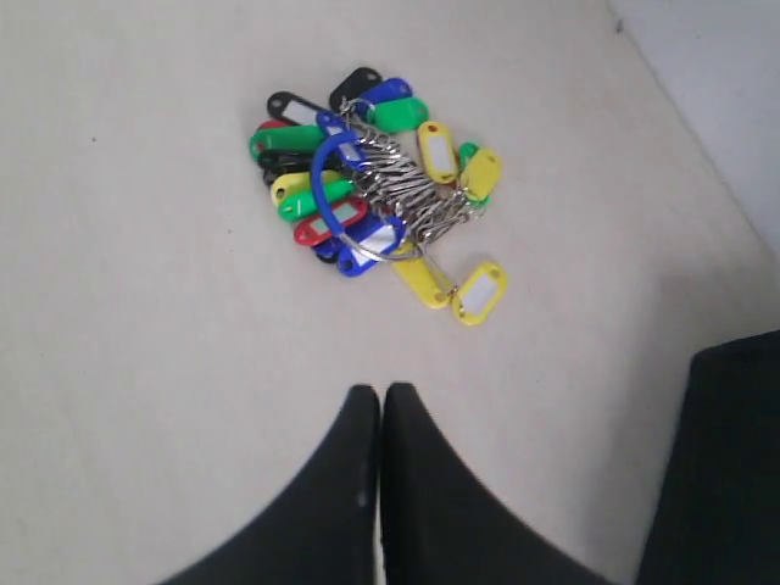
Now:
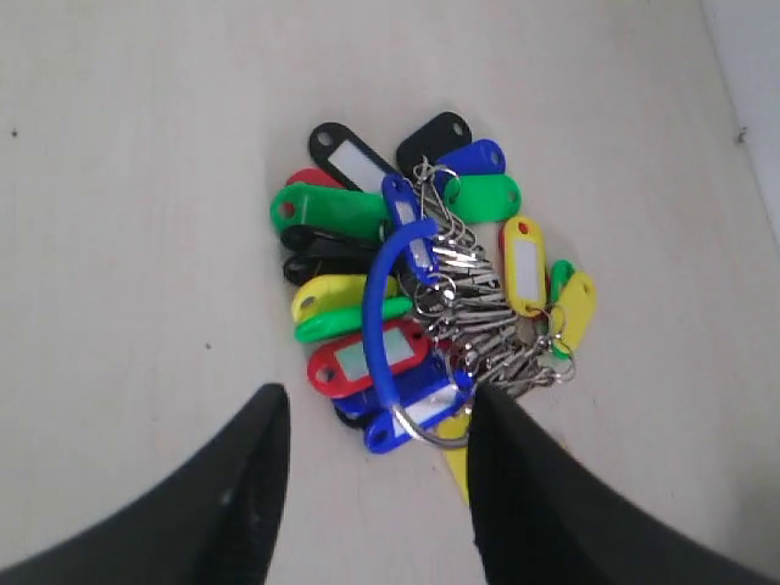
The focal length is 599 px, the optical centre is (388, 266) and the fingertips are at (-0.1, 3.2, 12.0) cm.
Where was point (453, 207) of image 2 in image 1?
[375, 125]
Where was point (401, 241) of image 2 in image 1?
[330, 145]
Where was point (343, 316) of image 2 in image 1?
[305, 197]
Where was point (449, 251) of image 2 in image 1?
[374, 150]
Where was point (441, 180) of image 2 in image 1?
[362, 109]
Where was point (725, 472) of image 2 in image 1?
[641, 265]
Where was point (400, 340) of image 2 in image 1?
[349, 208]
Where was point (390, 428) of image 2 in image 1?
[352, 257]
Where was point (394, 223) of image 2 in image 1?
[327, 138]
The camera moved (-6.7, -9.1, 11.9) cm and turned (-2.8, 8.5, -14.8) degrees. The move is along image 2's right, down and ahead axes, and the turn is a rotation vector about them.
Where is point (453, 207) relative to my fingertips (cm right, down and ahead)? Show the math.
Match in image 1: (375, 125)
Lens distortion: small
Without the rotation = (375, 125) rotated by (2.8, -8.5, 14.8) degrees = (327, 82)
Shift in x = 327 − 453 = -126 px
Pixels from centre = 327 − 388 = -61 px
Depth = (focal length × move right − pixels from centre × move ahead) ÷ shift = (599 × (-6.7) − (-61) × 11.9) ÷ (-126) = (-4013.3 − (-725.9)) ÷ (-126) = -3287.4 ÷ (-126) = 26.1 cm
Right of the camera = (x − centre x) × depth ÷ focal length = (453 − 388) × 26.1 ÷ 599 = 2.8 cm
Down from the camera = (y − centre y) × depth ÷ focal length = (207 − 266) × 26.1 ÷ 599 = -2.6 cm
Offset = (right, down, depth) − fingertips = (2.8, -2.6, 26.1) − (-0.1, 3.2, 12.0) = (2.9, -5.8, 14.1) cm
If I closed now, would that point be between the fingertips? no
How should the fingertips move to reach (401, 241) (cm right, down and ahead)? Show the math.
Match in image 1: (330, 145)
Lens distortion: small
Without the rotation = (330, 145) rotated by (2.8, -8.5, 14.8) degrees = (276, 89)
Shift in y = 89 − 241 = -152 px
Pixels from centre = 89 − 266 = -177 px
Depth = (focal length × move down − pixels from centre × move ahead) ÷ shift = (599 × (-9.1) − (-177) × 11.9) ÷ (-152) = (-5450.9 − (-2106.3)) ÷ (-152) = -3344.6 ÷ (-152) = 22.0 cm
Right of the camera = (x − centre x) × depth ÷ focal length = (401 − 388) × 22.0 ÷ 599 = 0.5 cm
Down from the camera = (y − centre y) × depth ÷ focal length = (241 − 266) × 22.0 ÷ 599 = -0.9 cm
Offset = (right, down, depth) − fingertips = (0.5, -0.9, 22.0) − (-0.1, 3.2, 12.0) = (0.6, -4.1, 10.0) cm
If I closed now, would that point be between the fingertips? no
